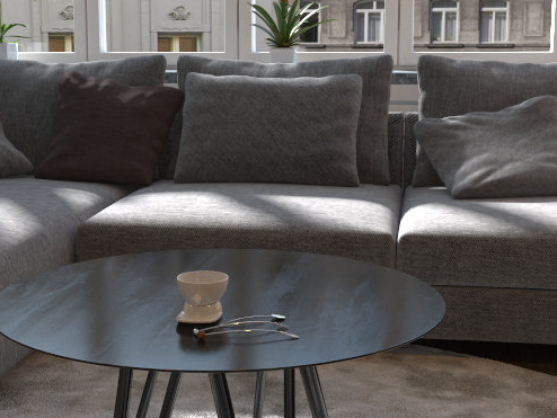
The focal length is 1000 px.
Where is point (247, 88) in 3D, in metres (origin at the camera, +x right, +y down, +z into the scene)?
(-0.11, -0.44, 3.59)

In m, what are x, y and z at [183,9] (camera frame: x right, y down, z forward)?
(-5.82, -12.17, 60.52)

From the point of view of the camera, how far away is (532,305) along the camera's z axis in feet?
9.21

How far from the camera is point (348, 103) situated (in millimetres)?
3540

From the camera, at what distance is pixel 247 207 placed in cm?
307

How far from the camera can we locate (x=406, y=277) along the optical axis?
80.2 inches

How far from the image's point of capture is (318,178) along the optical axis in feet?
11.4

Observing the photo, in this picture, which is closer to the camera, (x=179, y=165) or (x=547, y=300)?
(x=547, y=300)

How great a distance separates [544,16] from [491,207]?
5468 centimetres

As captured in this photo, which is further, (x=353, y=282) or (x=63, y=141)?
(x=63, y=141)

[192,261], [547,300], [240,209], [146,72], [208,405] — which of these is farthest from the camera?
[146,72]

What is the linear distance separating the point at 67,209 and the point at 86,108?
26.0 inches

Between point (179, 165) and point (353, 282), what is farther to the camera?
point (179, 165)

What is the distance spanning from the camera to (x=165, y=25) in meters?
60.9

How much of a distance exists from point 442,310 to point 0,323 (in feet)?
2.55

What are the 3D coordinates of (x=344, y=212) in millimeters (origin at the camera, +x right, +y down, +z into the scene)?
(199, 10, 3026)

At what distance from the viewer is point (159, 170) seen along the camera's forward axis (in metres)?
3.89

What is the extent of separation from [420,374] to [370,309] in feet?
3.62

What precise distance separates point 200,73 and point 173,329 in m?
2.15

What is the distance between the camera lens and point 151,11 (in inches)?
2400

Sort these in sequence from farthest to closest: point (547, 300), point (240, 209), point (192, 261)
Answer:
point (240, 209) → point (547, 300) → point (192, 261)

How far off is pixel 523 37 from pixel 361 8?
9.47 m

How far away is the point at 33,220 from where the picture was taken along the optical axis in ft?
9.47
